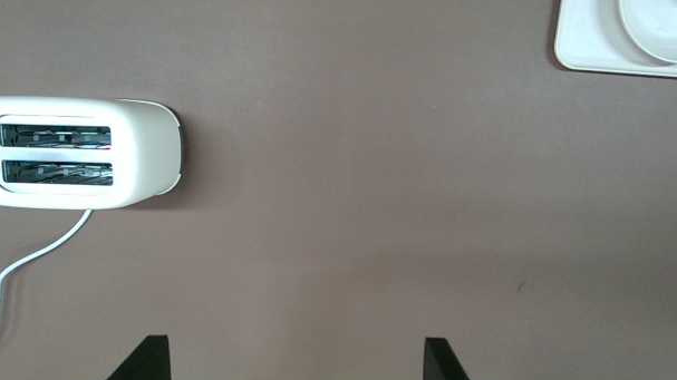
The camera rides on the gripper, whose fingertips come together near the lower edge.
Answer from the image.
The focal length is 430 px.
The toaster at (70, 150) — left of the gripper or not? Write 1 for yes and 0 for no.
1

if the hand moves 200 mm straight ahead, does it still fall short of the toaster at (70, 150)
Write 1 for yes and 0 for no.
1

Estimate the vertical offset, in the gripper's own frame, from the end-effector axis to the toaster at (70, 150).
up 89 mm

